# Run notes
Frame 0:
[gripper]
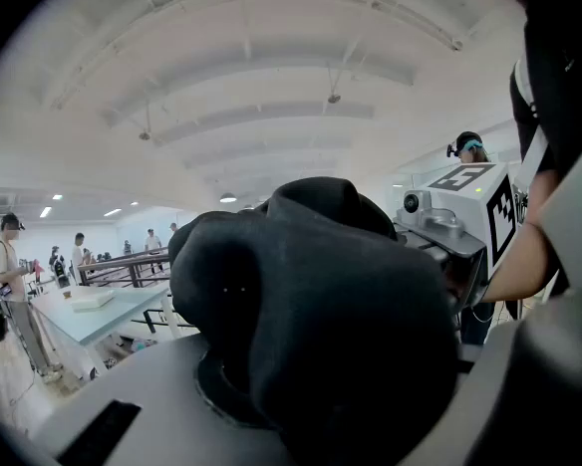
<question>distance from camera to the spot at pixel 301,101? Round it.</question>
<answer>2.7 m</answer>
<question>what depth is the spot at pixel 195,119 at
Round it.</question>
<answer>2.6 m</answer>
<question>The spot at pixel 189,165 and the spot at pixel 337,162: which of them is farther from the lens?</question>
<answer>the spot at pixel 337,162</answer>
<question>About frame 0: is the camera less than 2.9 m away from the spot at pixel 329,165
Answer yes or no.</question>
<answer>no</answer>
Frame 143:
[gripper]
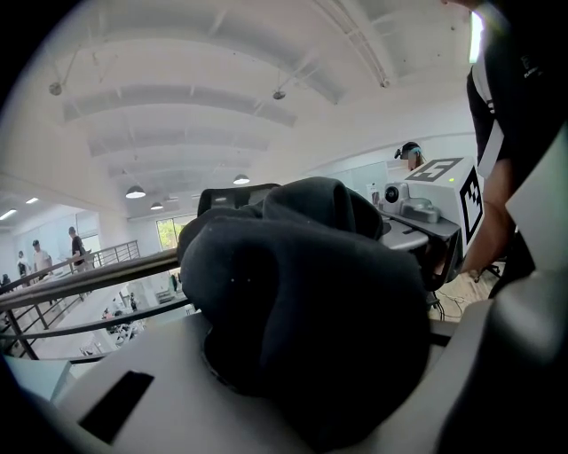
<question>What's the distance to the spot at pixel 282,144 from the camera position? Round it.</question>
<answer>4.0 m</answer>
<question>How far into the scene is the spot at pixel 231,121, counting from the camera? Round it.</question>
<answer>2.8 m</answer>
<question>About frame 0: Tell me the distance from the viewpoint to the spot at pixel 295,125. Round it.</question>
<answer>3.5 m</answer>
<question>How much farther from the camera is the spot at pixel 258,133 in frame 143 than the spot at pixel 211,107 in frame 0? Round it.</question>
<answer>1.1 m</answer>
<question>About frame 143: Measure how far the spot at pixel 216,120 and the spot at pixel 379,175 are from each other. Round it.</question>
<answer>4.9 m</answer>
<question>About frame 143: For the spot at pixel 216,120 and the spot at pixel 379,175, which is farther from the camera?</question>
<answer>the spot at pixel 379,175</answer>
